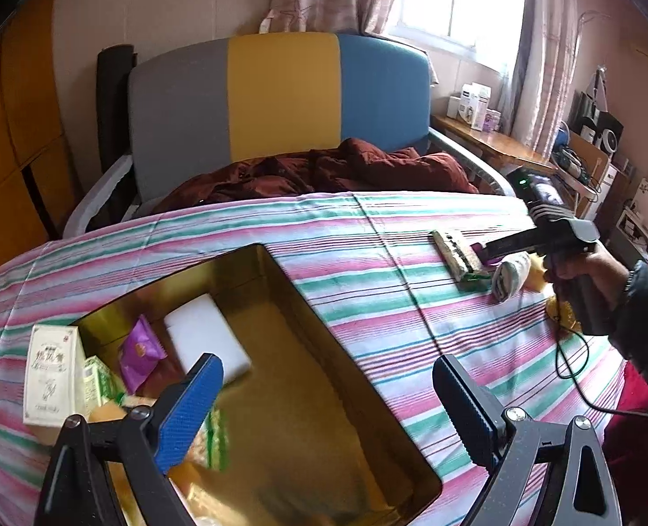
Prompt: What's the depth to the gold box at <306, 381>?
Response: Approx. 8.8 inches.

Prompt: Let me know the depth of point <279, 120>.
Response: Approx. 31.8 inches.

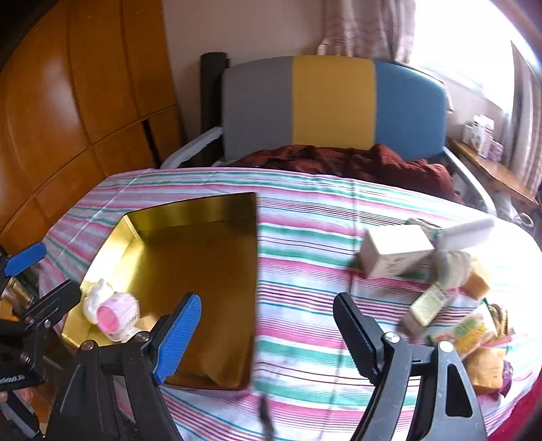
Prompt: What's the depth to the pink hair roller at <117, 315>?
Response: Approx. 6.6 inches.

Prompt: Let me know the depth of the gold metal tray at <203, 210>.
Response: Approx. 13.8 inches.

